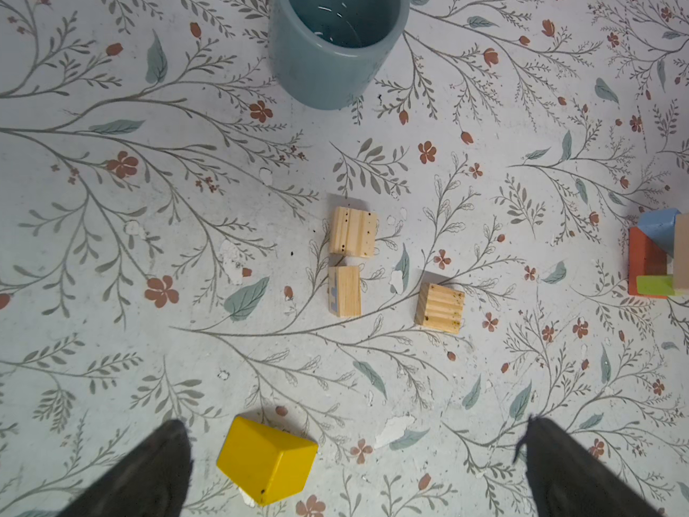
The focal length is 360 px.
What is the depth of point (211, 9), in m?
0.24
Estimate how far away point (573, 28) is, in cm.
34.1
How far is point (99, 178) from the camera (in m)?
0.22
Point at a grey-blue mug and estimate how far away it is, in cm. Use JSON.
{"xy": [338, 14], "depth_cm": 25.2}
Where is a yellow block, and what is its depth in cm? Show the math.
Pixel: (266, 458)
Opposite edges: (221, 451), (306, 480)
Size in pixels = sqrt((306 - 221)^2 + (480 - 451)^2) = 90 px
Actual size ≈ 5.6 cm
Distance from the camera = focal length * actual size / size in pixels = 360 * 5.6 / 90 = 22.4 cm
